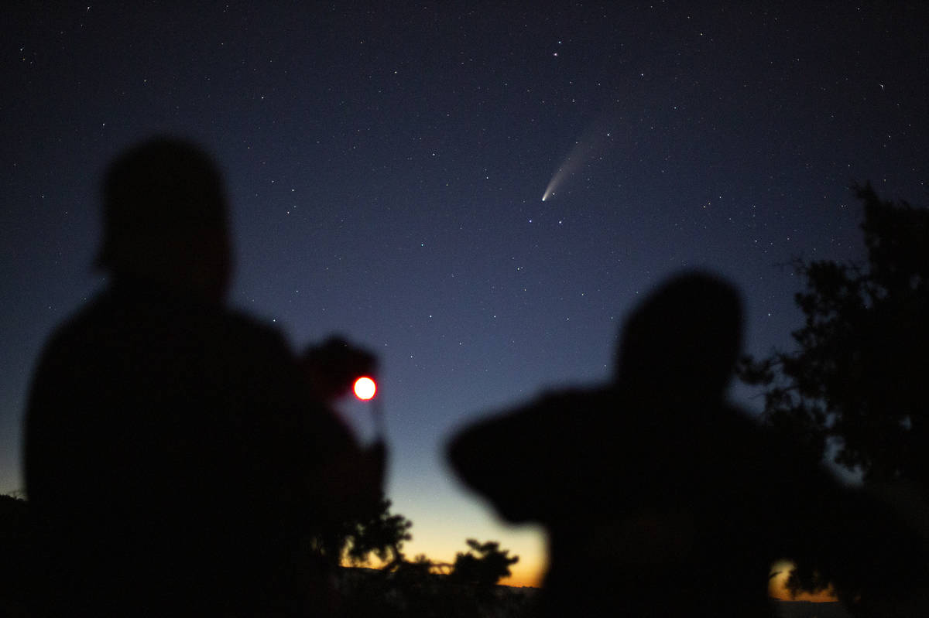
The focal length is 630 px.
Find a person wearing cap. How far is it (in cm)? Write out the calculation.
Pixel: (180, 423)
Edge pixels: (147, 141), (199, 612)
Span in the image = √((199 - 147)² + (612 - 141)²) = 474 px
Real span ≈ 77.0 cm
Distance from the camera = focal length × real span / span in the image = 630 × 77.0 / 474 = 102.3 cm
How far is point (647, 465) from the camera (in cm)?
119.2
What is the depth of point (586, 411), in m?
1.208
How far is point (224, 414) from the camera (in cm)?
100.7
